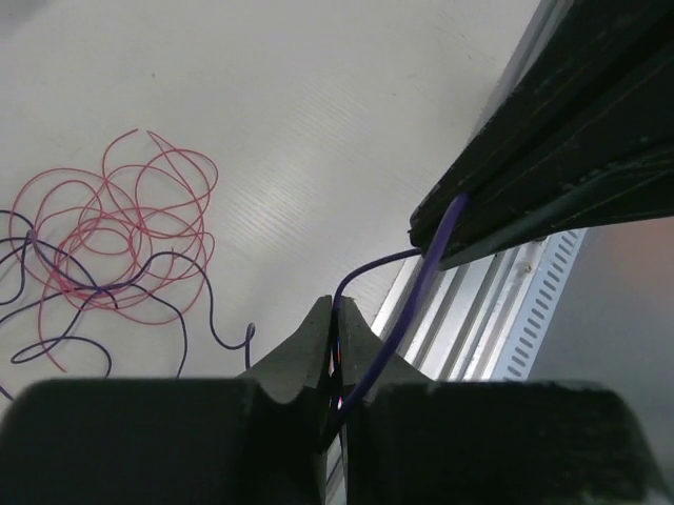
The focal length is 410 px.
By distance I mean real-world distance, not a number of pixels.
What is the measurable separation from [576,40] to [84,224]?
0.32m

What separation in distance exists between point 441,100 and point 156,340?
0.33 m

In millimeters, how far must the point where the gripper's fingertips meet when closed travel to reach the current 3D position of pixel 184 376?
205

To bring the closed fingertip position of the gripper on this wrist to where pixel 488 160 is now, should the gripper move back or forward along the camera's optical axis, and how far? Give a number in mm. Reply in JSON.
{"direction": "back", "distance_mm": 72}

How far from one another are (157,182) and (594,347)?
18.24 inches

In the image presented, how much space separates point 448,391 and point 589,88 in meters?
0.06

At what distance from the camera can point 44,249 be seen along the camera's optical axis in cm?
29.5

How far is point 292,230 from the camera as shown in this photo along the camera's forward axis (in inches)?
13.44

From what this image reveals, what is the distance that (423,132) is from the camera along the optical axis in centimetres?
38.0

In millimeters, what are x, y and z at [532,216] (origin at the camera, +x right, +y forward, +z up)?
(38, 73, 9)

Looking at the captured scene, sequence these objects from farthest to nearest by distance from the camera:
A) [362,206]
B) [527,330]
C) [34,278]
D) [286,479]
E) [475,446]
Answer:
[527,330] > [362,206] > [34,278] > [286,479] > [475,446]

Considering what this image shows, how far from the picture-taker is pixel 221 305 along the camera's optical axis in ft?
1.06

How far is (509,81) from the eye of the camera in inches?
16.21

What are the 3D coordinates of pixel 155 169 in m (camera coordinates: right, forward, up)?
(-0.131, 0.318, 0.074)

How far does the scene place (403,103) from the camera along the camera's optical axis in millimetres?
375

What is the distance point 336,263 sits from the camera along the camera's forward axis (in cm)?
35.1

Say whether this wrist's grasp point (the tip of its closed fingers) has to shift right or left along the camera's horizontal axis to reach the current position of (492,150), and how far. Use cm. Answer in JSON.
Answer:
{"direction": "right", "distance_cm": 3.4}

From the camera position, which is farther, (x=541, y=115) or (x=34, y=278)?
(x=34, y=278)

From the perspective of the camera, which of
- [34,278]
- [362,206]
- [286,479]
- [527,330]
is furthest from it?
[527,330]

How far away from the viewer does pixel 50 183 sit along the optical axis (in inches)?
11.78

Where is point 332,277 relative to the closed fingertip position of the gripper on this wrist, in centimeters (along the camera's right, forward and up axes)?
(0.8, 19.9, 0.7)

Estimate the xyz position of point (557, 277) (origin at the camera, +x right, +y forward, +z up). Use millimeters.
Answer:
(244, 417, -12)

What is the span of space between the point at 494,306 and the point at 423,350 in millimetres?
87

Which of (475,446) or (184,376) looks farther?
(184,376)

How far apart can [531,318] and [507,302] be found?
0.03 meters

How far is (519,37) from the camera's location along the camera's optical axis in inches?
16.60

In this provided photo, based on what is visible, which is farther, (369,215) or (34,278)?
(369,215)
